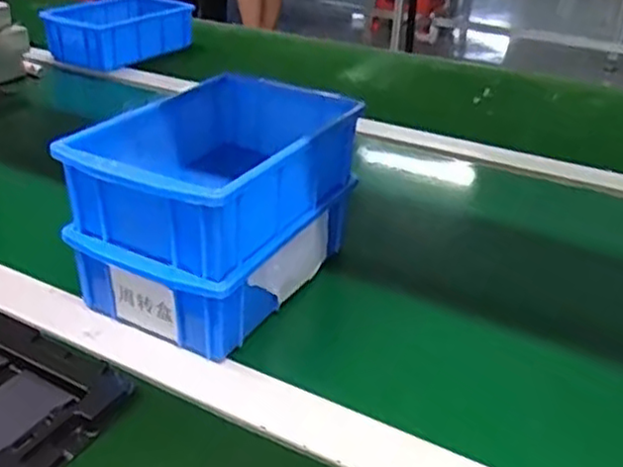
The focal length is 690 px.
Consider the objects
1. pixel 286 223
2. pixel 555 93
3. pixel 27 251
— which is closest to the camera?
pixel 286 223

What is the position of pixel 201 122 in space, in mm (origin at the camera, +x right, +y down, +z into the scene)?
(-90, -92, 567)

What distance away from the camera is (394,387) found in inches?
20.80

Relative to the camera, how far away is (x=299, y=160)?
0.472m

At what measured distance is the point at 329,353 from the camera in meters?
0.534

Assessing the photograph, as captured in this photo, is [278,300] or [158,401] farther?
[278,300]

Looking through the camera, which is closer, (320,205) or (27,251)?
(320,205)

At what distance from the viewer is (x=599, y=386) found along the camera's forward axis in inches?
20.23

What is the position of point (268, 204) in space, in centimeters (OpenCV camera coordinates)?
(-2.8, -1.9, 44.8)

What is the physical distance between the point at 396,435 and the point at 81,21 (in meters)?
0.863

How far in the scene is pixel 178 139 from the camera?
550 millimetres

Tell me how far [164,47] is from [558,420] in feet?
2.652

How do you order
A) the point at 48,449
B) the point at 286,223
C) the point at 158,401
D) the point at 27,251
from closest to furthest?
1. the point at 48,449
2. the point at 158,401
3. the point at 286,223
4. the point at 27,251

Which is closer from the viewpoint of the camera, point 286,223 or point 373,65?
point 286,223

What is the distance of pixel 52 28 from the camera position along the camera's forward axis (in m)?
0.980

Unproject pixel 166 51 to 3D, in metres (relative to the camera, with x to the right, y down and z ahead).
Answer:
(-0.224, -0.282, 1.068)

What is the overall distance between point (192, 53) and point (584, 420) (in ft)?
2.720

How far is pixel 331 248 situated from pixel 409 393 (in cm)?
12.9

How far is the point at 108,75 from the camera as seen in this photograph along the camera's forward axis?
986 millimetres

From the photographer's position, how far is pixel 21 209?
103.7 centimetres

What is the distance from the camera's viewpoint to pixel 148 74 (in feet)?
3.460

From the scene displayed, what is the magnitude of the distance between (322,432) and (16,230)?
79.8 cm

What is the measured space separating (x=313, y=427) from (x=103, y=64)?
735 mm
